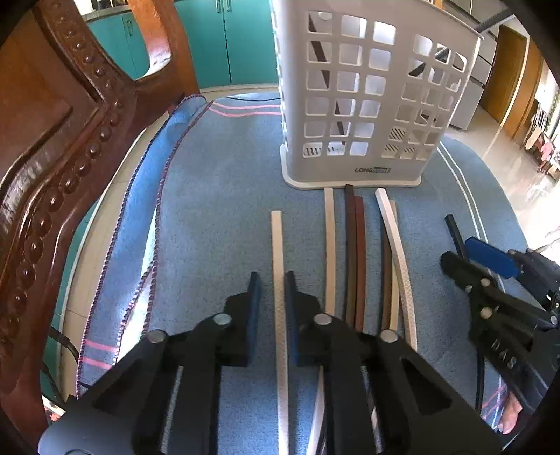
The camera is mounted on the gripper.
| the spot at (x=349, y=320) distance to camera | 4.4 inches |
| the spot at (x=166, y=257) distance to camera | 5.1 inches |
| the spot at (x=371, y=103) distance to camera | 4.2 inches |
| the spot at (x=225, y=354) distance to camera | 2.5 inches |
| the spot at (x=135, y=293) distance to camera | 4.5 inches |
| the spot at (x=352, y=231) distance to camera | 5.6 inches |
